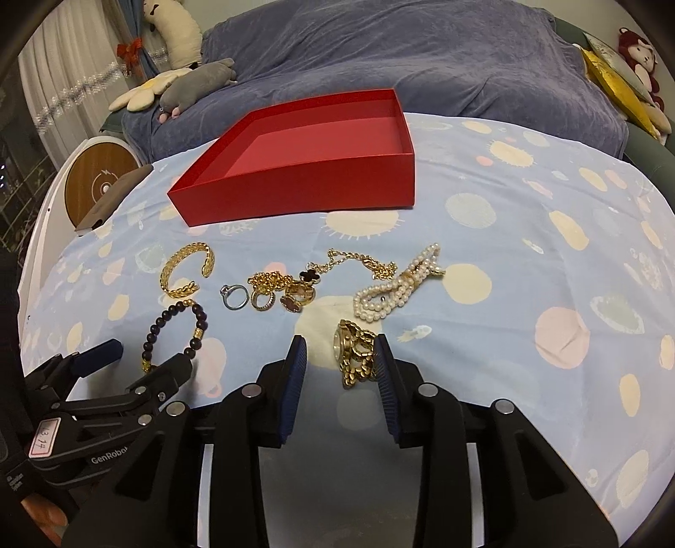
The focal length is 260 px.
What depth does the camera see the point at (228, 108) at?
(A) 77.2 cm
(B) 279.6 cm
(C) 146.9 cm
A
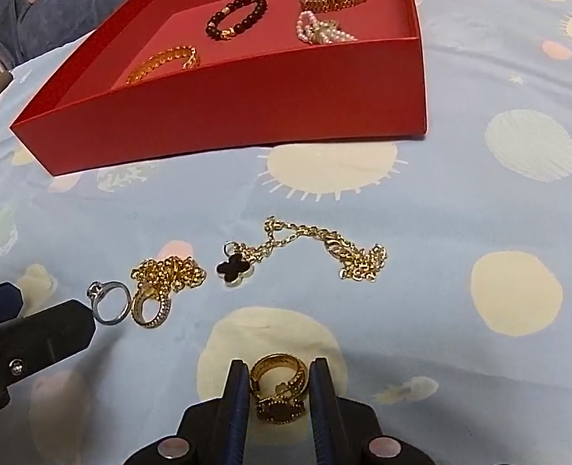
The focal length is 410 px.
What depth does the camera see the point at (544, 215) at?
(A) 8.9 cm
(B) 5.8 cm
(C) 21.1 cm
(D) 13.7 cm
D
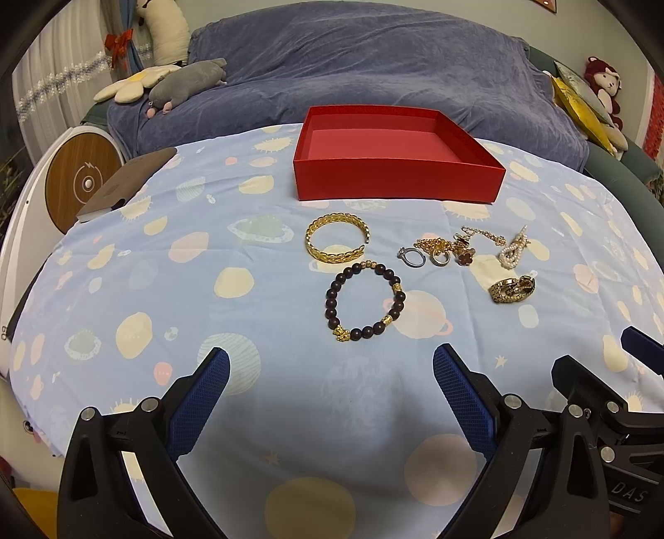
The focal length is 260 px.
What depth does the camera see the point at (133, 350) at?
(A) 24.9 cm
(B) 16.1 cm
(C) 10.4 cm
B
